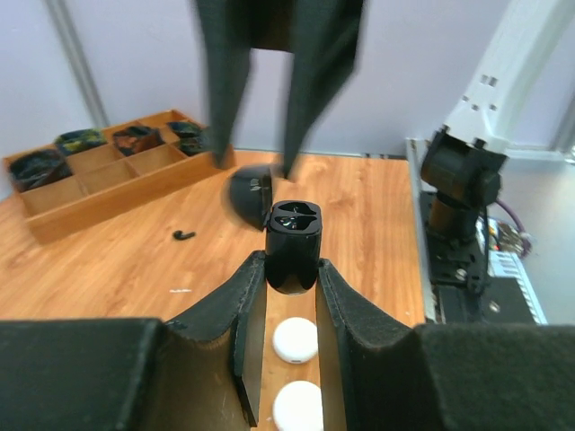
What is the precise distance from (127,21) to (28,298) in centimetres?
57.6

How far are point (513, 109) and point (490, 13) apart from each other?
1.099 feet

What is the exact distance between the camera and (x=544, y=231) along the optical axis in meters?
0.503

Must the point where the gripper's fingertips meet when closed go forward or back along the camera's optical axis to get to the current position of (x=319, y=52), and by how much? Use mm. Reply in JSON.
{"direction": "back", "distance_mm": 25}

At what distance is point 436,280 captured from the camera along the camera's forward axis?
43.0 cm

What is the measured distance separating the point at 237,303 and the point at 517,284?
1.448 ft

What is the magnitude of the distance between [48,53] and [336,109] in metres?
0.606

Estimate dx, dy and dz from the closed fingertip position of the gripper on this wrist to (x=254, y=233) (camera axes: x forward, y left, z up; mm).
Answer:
(372, 56, -4)

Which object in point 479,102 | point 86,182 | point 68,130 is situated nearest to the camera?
point 479,102

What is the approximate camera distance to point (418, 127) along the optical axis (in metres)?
0.731

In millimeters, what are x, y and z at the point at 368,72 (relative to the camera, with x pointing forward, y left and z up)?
(682, -148, 286)

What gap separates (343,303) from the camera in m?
0.092

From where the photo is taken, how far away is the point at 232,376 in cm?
6.6

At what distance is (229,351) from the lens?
6.2cm

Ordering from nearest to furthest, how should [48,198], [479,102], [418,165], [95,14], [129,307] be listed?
[479,102], [129,307], [48,198], [418,165], [95,14]

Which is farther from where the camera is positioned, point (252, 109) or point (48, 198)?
point (252, 109)

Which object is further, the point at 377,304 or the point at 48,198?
the point at 48,198

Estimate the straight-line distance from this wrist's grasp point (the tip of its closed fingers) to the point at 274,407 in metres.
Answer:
0.218

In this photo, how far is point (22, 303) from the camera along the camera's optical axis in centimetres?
43.1

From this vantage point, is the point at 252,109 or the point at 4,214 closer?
the point at 4,214

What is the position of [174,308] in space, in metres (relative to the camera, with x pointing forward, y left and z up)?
(0.416, 0.141, -0.107)

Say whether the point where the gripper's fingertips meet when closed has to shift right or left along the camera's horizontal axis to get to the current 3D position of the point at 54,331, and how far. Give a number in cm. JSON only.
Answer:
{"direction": "left", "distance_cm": 2.2}

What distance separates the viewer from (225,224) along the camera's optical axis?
0.542 m

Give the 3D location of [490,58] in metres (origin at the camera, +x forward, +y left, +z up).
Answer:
(0.370, -0.210, 0.171)

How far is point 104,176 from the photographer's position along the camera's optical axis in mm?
614

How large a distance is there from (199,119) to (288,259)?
77.4cm

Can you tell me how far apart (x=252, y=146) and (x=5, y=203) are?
489mm
